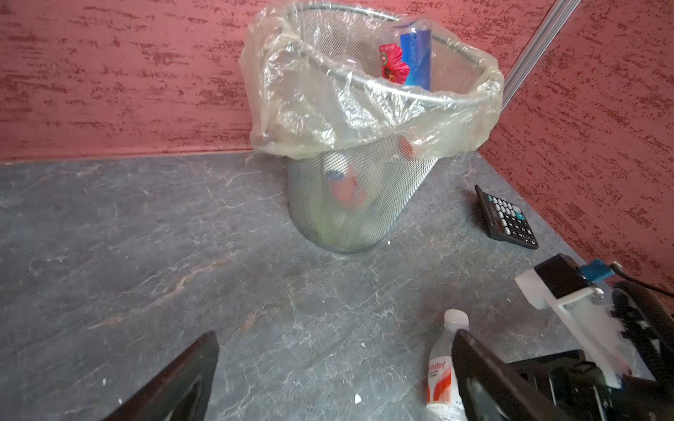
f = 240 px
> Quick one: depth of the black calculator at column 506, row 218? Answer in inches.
around 20.9 in
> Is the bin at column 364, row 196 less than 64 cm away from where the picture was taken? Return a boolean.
true
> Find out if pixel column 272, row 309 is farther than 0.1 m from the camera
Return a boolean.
true
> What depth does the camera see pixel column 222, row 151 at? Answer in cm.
around 52.4 cm
